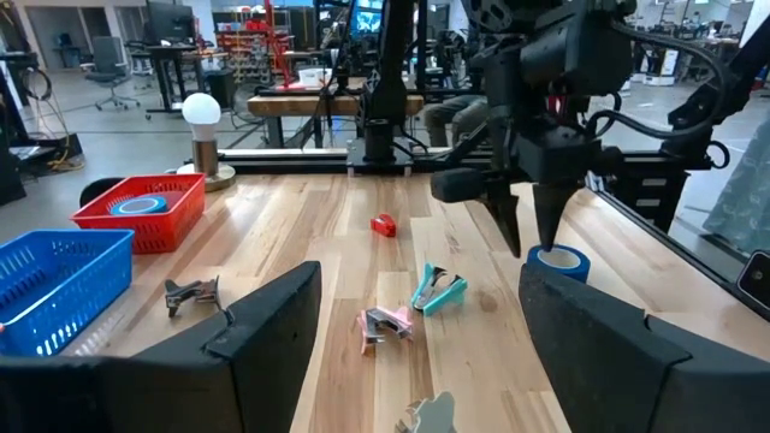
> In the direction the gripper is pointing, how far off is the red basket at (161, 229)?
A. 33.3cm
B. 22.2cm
A.
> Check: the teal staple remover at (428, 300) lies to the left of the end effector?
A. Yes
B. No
B.
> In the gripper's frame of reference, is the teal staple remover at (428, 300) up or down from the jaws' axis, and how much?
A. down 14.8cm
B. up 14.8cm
A.
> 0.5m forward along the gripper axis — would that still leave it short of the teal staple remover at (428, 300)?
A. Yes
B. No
B.
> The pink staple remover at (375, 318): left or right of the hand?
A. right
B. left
B.
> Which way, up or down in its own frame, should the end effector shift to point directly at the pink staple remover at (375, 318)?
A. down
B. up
A.
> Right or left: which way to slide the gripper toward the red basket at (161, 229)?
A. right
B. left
B.
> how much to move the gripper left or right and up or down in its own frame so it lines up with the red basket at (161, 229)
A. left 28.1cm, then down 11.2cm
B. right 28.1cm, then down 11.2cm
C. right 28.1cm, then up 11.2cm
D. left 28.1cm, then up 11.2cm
A.
